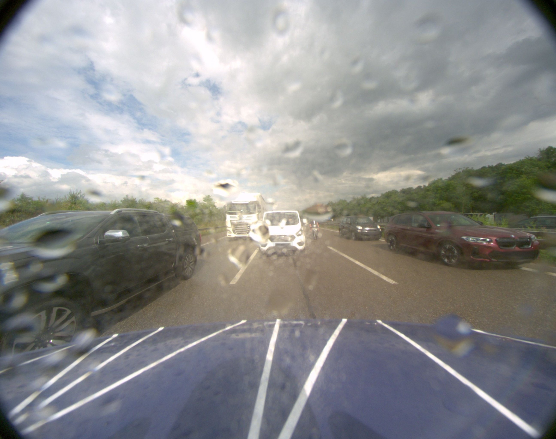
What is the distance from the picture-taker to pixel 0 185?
1258cm

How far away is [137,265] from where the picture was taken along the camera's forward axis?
11.2 ft

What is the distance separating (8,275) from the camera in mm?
1882

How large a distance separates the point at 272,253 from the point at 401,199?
73964 mm

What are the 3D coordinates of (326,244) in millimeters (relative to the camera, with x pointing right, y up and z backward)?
(2958, -1426, -12233)

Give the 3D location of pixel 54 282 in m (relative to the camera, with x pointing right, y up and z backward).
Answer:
(-2.50, -0.68, -2.17)

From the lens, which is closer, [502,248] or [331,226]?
[502,248]

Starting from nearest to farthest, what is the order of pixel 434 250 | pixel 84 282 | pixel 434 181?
1. pixel 84 282
2. pixel 434 250
3. pixel 434 181

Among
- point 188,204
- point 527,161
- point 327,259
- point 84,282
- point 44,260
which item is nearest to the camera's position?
point 44,260

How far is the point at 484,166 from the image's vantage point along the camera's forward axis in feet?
245

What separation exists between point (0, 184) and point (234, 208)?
1457cm

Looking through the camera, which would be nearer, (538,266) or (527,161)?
(538,266)

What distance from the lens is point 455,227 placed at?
681 centimetres

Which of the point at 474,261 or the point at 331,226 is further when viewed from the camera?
the point at 331,226

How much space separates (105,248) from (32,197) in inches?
763

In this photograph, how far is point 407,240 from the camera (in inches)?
291

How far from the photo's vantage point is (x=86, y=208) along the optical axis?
18.6 meters

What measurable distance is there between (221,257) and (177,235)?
3982 millimetres

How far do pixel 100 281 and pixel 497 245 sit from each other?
26.8 feet

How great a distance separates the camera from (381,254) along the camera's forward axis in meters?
8.47

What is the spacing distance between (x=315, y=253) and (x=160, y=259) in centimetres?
682

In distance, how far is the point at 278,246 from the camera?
8122 mm

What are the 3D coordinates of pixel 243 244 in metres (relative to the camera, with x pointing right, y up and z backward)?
(-2.78, -1.75, -15.24)
